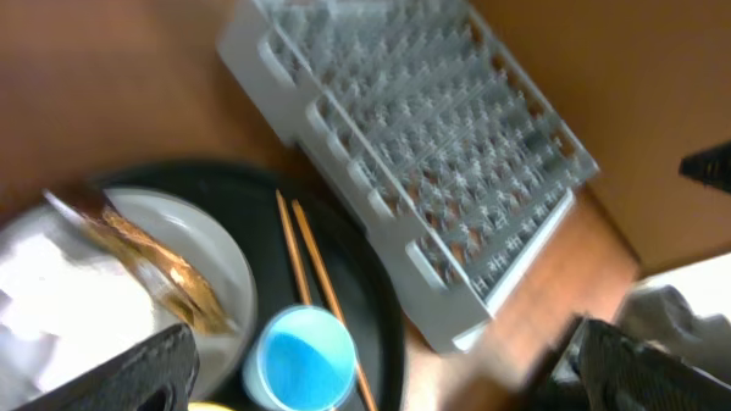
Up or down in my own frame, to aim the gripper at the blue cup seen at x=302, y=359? down
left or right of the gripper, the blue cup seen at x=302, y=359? left
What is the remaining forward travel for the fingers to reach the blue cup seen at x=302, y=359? 17.1 cm
